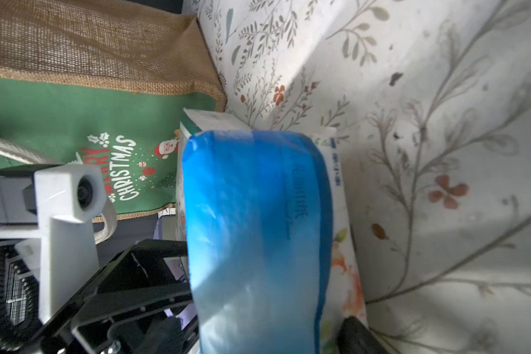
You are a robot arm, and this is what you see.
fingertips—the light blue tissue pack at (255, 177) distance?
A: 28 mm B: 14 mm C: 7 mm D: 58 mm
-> D
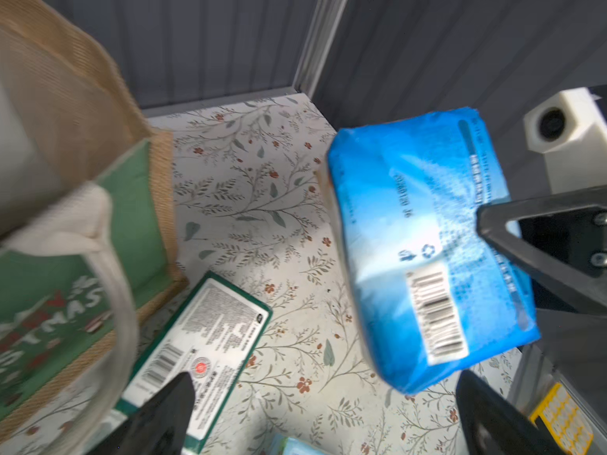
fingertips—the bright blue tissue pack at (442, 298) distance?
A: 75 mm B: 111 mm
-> A
